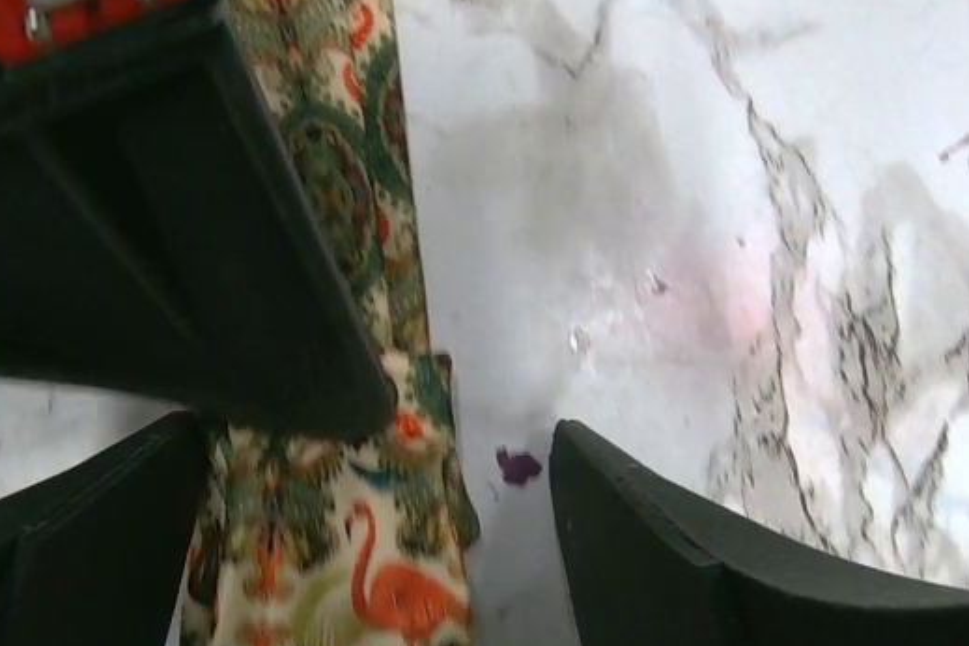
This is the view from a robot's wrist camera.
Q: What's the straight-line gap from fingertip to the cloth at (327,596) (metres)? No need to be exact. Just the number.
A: 0.03
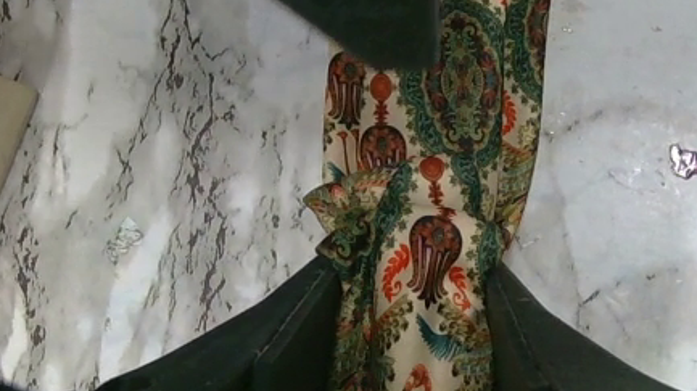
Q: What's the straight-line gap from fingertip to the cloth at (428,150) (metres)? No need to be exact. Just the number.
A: 0.03
